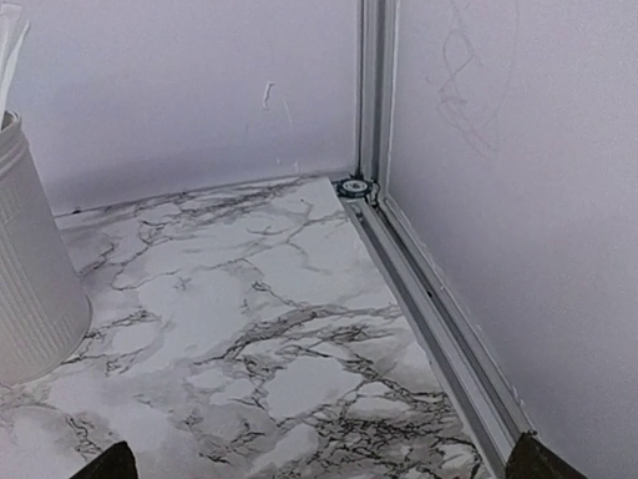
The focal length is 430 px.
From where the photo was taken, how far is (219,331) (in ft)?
0.909

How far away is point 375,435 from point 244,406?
0.075 meters

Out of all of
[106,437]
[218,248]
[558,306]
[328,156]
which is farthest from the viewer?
[328,156]

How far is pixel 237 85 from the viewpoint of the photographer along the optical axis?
42.2 centimetres

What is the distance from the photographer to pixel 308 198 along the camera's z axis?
1.372 ft

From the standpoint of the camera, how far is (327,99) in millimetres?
453

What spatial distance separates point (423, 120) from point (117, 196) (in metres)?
0.338

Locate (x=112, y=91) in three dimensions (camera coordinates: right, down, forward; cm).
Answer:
(-21.1, -15.3, 39.0)

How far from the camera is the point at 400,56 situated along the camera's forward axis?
40.0 cm

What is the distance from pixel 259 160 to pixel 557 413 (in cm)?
38.4

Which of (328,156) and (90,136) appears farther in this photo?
(328,156)

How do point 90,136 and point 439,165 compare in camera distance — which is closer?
point 439,165

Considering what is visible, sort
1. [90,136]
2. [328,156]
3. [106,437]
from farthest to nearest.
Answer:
[328,156], [90,136], [106,437]

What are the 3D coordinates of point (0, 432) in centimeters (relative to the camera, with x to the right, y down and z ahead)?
(-20.0, 11.8, 19.9)

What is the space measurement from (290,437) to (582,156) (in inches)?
8.42

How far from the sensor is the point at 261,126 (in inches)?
17.83

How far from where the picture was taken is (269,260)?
0.339 m

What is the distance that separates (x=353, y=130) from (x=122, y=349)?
0.341 metres

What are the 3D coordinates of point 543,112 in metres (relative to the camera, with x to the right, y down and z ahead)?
(0.129, -0.074, 0.218)

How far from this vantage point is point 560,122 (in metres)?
0.206

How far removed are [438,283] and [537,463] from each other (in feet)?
0.999

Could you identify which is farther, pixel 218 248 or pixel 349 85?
pixel 349 85

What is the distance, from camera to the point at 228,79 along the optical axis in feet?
1.364
